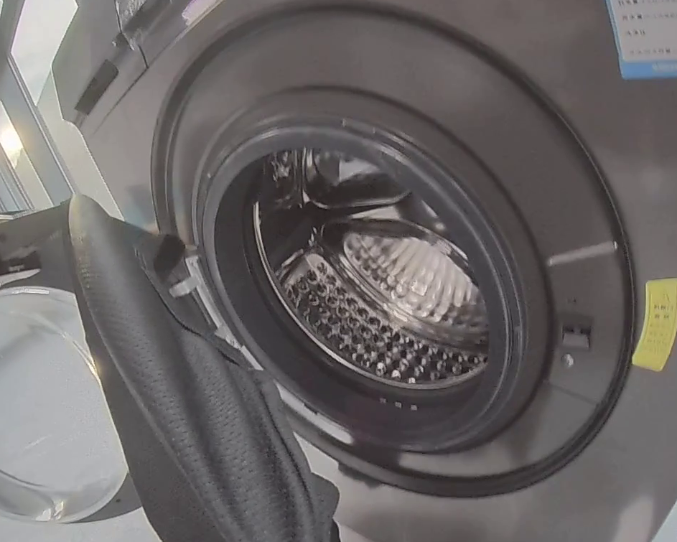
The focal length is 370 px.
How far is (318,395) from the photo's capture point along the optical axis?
43.3cm

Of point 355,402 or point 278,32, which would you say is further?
point 355,402

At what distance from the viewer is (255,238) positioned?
454 millimetres

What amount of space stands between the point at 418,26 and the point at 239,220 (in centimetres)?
27.9

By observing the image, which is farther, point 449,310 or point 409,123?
point 449,310

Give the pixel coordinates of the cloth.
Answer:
(199, 407)

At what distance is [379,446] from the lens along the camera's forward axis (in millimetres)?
382

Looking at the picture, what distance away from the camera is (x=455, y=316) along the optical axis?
1.959 ft

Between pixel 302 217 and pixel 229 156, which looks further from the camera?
pixel 302 217

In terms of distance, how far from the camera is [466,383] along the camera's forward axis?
366 millimetres

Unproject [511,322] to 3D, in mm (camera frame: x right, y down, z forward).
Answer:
(113, 30, 234)

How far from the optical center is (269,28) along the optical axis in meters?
0.224

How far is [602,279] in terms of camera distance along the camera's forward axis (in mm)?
187

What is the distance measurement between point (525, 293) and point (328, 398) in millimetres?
281

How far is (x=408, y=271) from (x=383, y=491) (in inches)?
13.78

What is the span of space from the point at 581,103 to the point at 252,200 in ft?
1.053

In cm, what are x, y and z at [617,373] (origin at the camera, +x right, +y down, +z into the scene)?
(17.3, 5.3, 19.7)

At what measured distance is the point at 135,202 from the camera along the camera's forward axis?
42.1 centimetres
